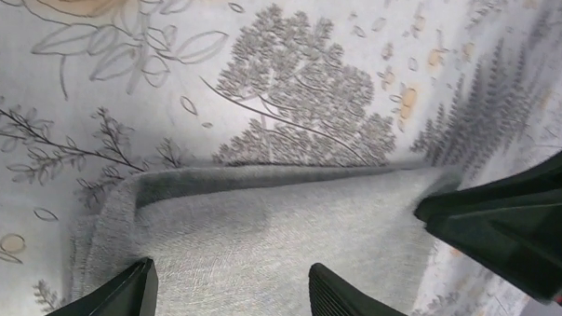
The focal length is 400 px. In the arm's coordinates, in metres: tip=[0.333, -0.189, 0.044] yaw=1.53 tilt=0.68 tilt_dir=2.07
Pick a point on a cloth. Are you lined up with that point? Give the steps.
Cloth: pixel (234, 226)
Going straight down, the gripper lands at: (195, 235)
Error right in the image ≈ 0.019 m
Error up in the image ≈ -0.001 m
Image right, in the arm's axes = (cos(yaw), sin(yaw)) = (cos(1.53), sin(1.53)) = (0.041, 0.999)
Image up, in the arm's axes = (-sin(yaw), cos(yaw)) = (-0.999, 0.041)
Move = error right × image right + error up × image up = 0.019 × (0.041, 0.999) + (-0.001) × (-0.999, 0.041) = (0.002, 0.019) m
Goal = tip + move = (0.333, -0.189) + (0.002, 0.019) = (0.335, -0.170) m
Length of the move = √(0.002² + 0.019²) = 0.019 m
Lined up (within 0.02 m)? 0.019 < 0.02, so yes
